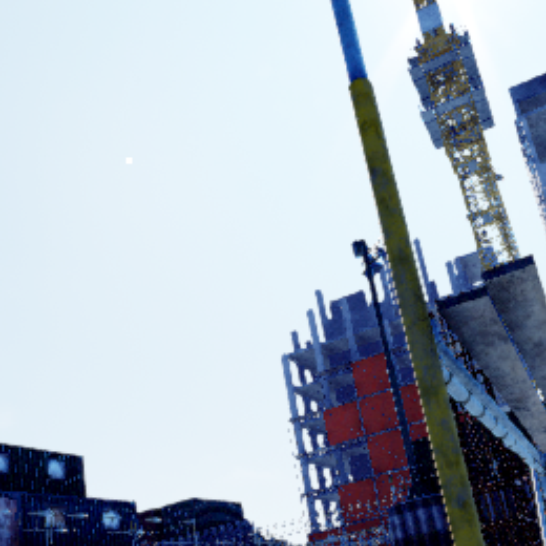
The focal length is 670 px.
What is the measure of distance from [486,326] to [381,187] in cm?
63

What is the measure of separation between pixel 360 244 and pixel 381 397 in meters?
39.1

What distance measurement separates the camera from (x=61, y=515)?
24.0m

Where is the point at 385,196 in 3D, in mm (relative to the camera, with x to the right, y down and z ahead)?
(414, -253, 2460)

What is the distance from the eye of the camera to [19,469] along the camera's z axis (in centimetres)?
2654

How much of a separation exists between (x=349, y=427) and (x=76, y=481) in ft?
133

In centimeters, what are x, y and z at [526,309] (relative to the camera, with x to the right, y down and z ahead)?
(94, 14, 240)

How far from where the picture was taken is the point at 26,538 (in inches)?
877

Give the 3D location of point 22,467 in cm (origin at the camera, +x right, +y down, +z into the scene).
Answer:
(-963, 776, 2672)

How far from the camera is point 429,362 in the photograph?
85.0 inches

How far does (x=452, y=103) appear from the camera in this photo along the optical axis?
5926 centimetres

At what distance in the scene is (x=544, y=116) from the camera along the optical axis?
44840 millimetres

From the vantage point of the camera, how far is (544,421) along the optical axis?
413 cm

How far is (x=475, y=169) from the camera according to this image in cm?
5925

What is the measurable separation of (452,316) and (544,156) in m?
50.9

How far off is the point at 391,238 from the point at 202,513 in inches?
1741

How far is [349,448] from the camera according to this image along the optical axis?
2635 inches
